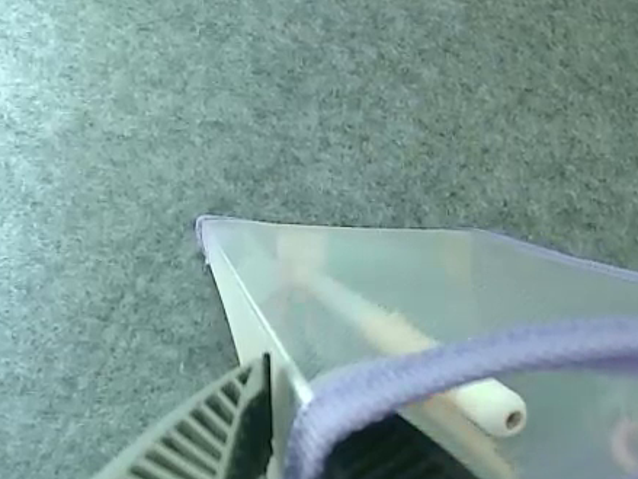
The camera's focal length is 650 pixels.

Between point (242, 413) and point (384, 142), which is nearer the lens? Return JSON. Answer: {"estimate": "point (242, 413)"}
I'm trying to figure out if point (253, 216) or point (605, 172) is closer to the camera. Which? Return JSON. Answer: {"estimate": "point (253, 216)"}
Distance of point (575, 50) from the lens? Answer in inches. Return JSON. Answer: {"estimate_in": 15.5}
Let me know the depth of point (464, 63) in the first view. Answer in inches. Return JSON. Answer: {"estimate_in": 14.5}
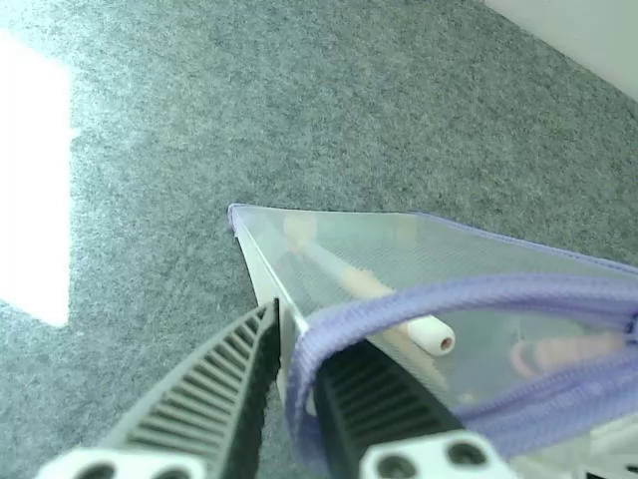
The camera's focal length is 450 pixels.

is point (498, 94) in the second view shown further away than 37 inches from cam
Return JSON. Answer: {"estimate": false}
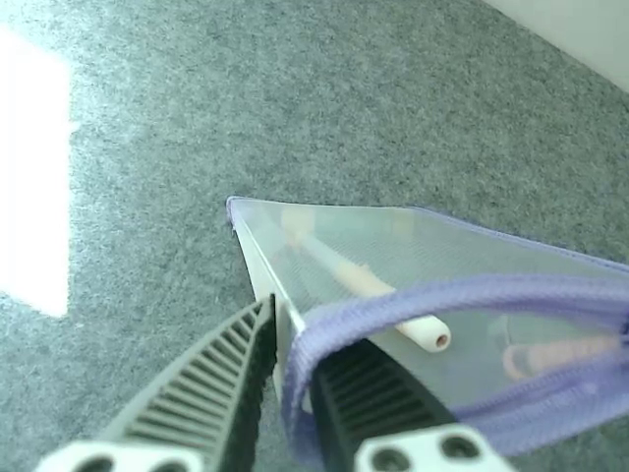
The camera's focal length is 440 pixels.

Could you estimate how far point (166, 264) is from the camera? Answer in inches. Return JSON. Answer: {"estimate_in": 10.8}
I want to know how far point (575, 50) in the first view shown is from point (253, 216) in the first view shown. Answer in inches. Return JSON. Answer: {"estimate_in": 8.9}
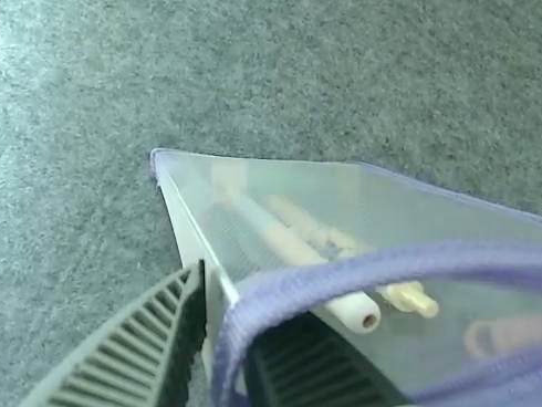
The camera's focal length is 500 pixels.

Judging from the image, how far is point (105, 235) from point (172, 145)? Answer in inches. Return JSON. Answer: {"estimate_in": 2.6}
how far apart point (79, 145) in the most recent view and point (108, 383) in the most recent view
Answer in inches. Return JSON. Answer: {"estimate_in": 8.5}
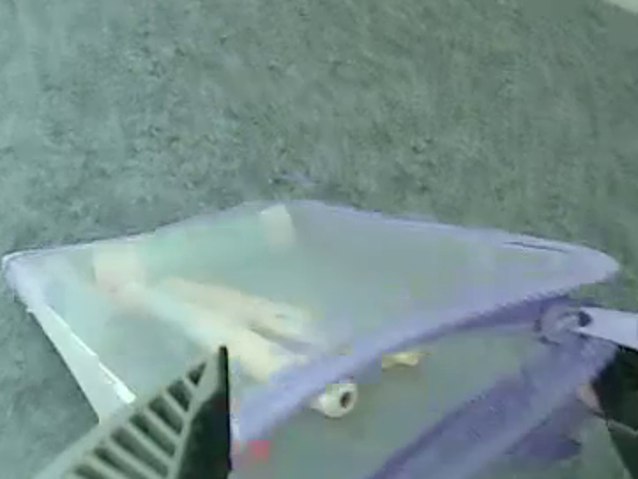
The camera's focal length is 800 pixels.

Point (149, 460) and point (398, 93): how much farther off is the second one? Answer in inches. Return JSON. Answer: {"estimate_in": 13.4}
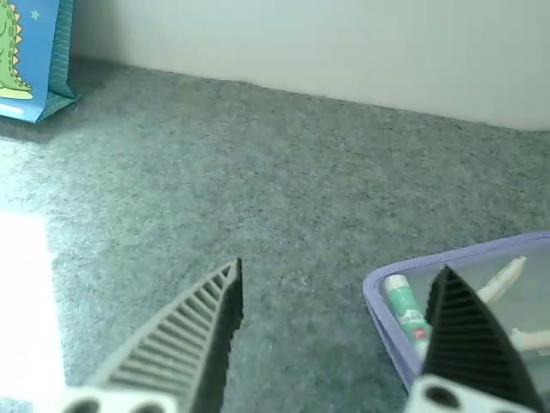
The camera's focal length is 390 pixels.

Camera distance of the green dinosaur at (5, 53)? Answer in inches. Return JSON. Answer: {"estimate_in": 15.6}
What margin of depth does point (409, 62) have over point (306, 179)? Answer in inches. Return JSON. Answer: {"estimate_in": 2.6}
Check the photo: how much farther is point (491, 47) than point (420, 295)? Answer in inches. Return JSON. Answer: {"estimate_in": 4.9}
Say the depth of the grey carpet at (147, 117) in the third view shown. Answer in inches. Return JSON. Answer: {"estimate_in": 11.7}
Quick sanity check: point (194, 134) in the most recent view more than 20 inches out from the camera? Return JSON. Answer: {"estimate": false}
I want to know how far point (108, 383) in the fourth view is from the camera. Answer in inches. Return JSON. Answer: {"estimate_in": 3.5}
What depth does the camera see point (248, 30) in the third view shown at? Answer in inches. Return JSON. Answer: {"estimate_in": 13.4}
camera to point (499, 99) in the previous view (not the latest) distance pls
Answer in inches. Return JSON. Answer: {"estimate_in": 18.3}
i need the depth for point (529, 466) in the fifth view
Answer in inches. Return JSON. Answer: {"estimate_in": 14.5}
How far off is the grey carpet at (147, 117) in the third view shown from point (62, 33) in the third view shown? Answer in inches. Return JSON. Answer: {"estimate_in": 3.2}
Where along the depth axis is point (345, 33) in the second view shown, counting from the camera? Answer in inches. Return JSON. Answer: {"estimate_in": 14.5}
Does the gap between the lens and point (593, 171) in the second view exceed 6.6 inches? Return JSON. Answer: {"estimate": true}
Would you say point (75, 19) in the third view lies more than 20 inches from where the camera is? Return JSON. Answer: {"estimate": false}
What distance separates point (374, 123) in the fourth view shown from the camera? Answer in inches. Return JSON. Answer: {"estimate_in": 13.6}
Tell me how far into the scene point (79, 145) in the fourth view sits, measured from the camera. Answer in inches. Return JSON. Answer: {"estimate_in": 11.0}
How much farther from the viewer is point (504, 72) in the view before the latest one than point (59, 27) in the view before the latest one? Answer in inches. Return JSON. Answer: {"estimate_in": 3.5}
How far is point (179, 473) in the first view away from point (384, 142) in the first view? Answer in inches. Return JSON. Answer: {"estimate_in": 10.2}
